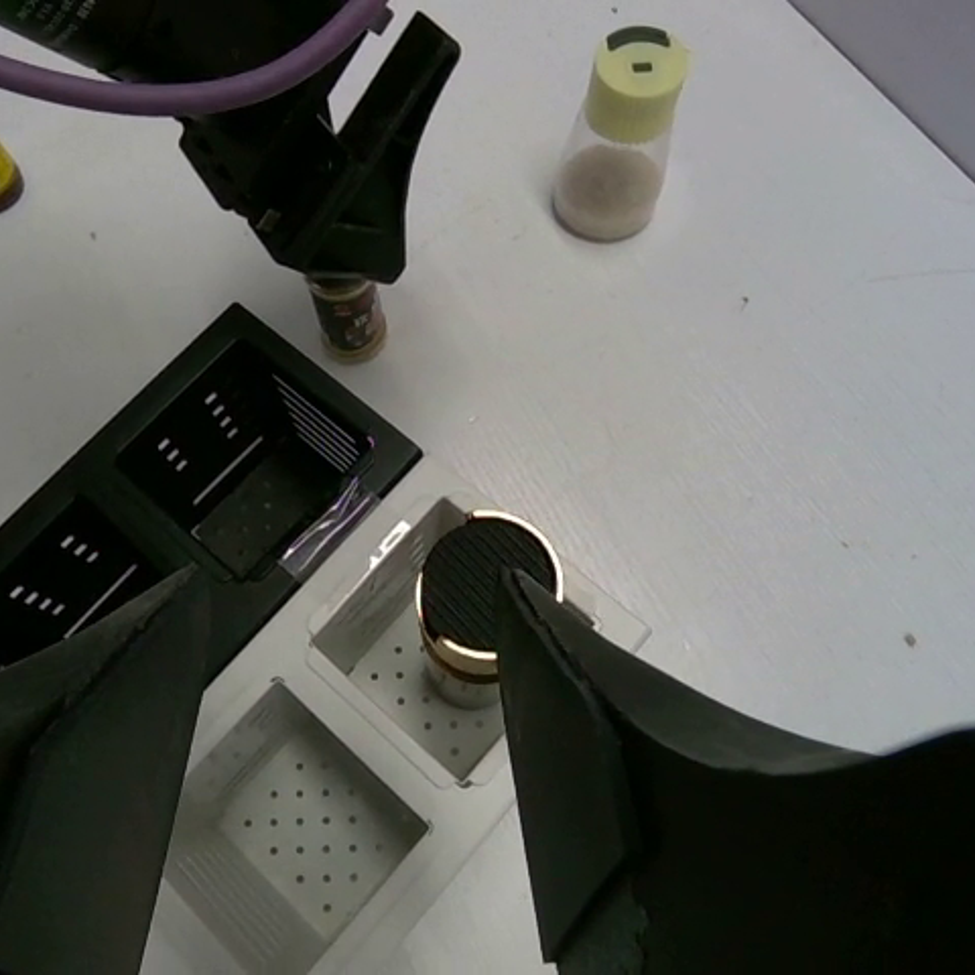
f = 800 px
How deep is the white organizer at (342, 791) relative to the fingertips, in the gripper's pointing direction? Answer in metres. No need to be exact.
I'd say 0.05 metres.

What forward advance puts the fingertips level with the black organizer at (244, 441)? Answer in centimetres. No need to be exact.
Still 19 centimetres.

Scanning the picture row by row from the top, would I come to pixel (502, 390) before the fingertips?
Yes.

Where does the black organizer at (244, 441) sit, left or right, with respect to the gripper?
Going by the photo, left.

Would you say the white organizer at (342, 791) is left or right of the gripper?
Left for the white organizer at (342, 791).

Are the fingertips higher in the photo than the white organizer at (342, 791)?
Yes.

